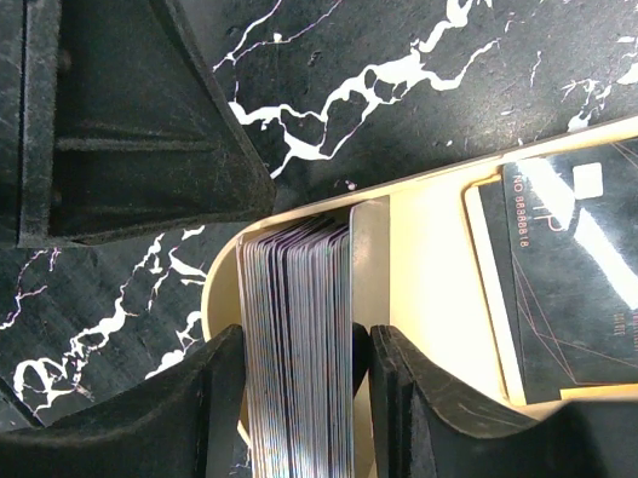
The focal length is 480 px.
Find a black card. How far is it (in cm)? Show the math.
Pixel: (593, 263)
Endpoints: (578, 150), (616, 383)
Size in pixels = sqrt((616 - 578)**2 + (383 - 150)**2) = 236 px
Physical size ~ 8.3 cm
Distance = focal length * physical size / size in pixels = 480 * 8.3 / 236 = 16.9 cm
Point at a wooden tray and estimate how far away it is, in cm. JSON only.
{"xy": [430, 299], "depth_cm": 18.2}
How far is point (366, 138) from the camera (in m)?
0.178
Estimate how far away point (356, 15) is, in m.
0.168
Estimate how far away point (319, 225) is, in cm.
14.9
